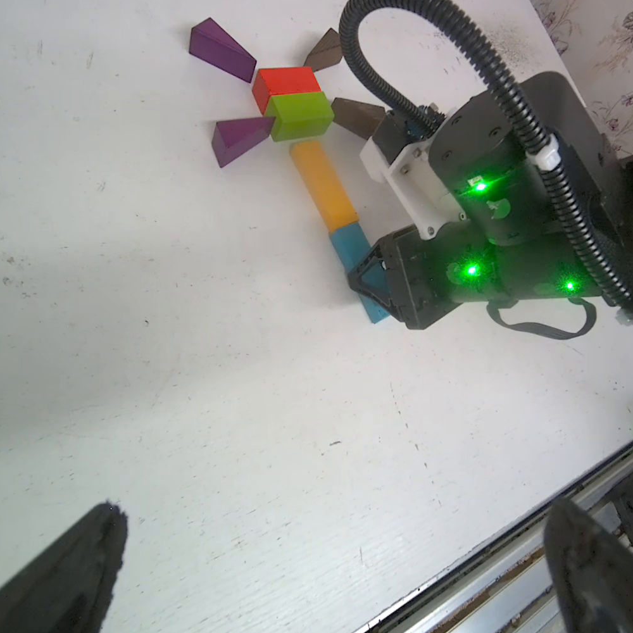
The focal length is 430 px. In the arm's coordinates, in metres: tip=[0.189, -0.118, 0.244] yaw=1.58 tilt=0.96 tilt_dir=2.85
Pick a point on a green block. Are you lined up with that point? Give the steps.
Green block: pixel (302, 111)
Spot straight below the gripper: (202, 500)
Error right in the image ≈ 0.050 m
Error up in the image ≈ 0.319 m
Image right, in the arm's axes = (cos(yaw), sin(yaw)) = (cos(1.58), sin(1.58)) = (-0.009, 1.000)
Image up, in the arm's axes = (-sin(yaw), cos(yaw)) = (-1.000, -0.009)
Move = error right × image right + error up × image up = 0.050 × (-0.009, 1.000) + 0.319 × (-1.000, -0.009) = (-0.319, 0.047) m
Goal = tip + move = (0.189, -0.118) + (-0.319, 0.047) = (-0.130, -0.071) m
Length of the move = √((-0.319)² + 0.047²) = 0.322 m
Lined up (within 0.02 m)? 0.322 ≥ 0.02, so no
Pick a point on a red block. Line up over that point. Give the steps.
Red block: pixel (276, 80)
Spot straight below the gripper: (202, 500)
Error right in the image ≈ 0.022 m
Error up in the image ≈ 0.344 m
Image right, in the arm's axes = (cos(yaw), sin(yaw)) = (cos(1.58), sin(1.58)) = (-0.009, 1.000)
Image up, in the arm's axes = (-sin(yaw), cos(yaw)) = (-1.000, -0.009)
Move = error right × image right + error up × image up = 0.022 × (-0.009, 1.000) + 0.344 × (-1.000, -0.009) = (-0.344, 0.019) m
Goal = tip + move = (0.189, -0.118) + (-0.344, 0.019) = (-0.155, -0.099) m
Length of the move = √((-0.344)² + 0.019²) = 0.345 m
Lined up to begin with (within 0.02 m)? 0.345 ≥ 0.02, so no
